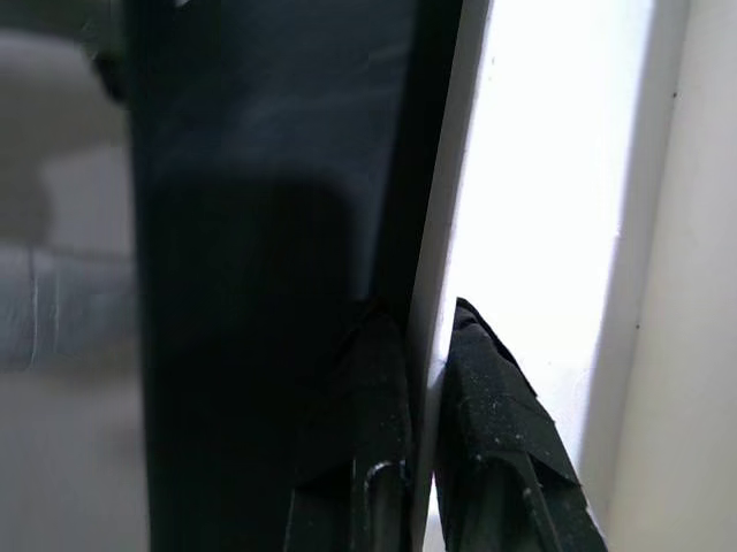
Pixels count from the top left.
### Which is more close to camera, the surface at (362,58) or the surface at (590,236)?
The surface at (362,58)

### What's the camera depth reading for the surface at (341,443)? Round it.
About 6cm

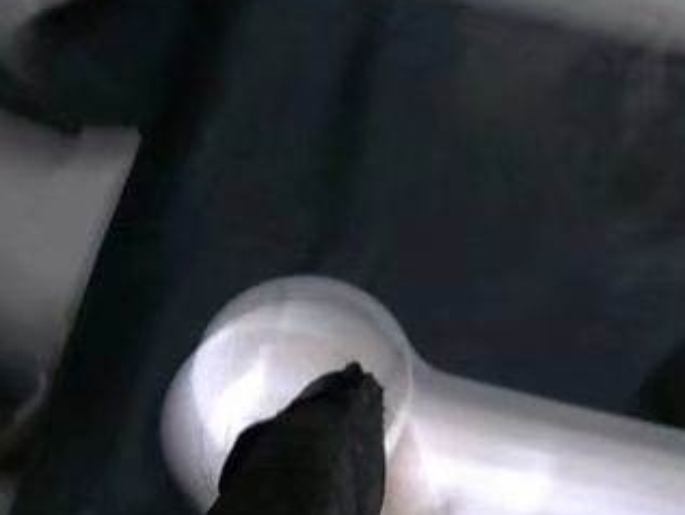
### What's the camera depth reading for the surface at (344,187)? Round it.
About 32cm

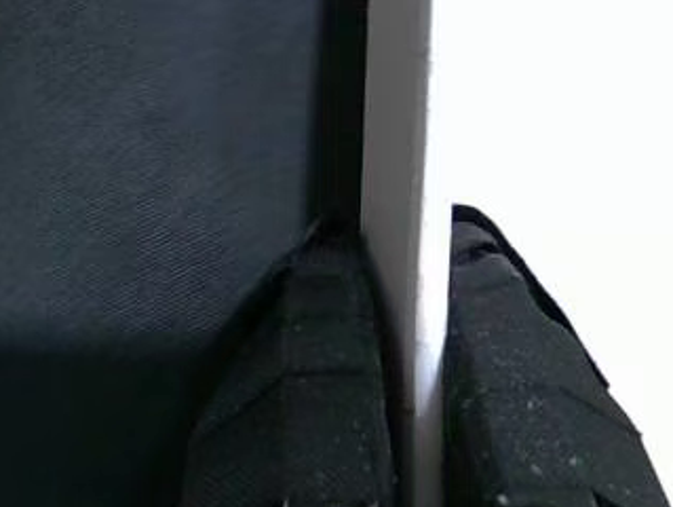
### What's the camera depth reading for the surface at (534,184)? Round it.
About 14cm

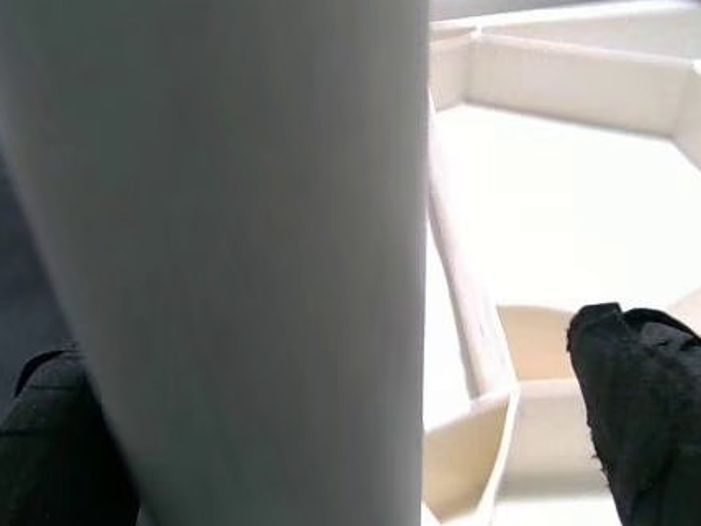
### What's the camera depth reading for the surface at (115,343)? Round it.
About 6cm

